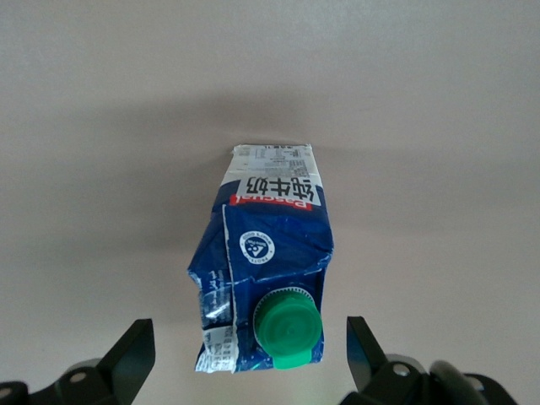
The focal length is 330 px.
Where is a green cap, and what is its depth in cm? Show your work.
Location: (288, 324)
Opposite edges: (279, 290), (298, 366)
Size in the image = √((298 - 279)² + (366 - 290)²) = 78 px
Physical size ≈ 3.8 cm
Depth = focal length · physical size / size in the image = 330 · 3.8 / 78 = 16.1 cm
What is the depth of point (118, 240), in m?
0.36
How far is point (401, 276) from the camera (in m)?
0.38
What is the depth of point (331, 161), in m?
0.32
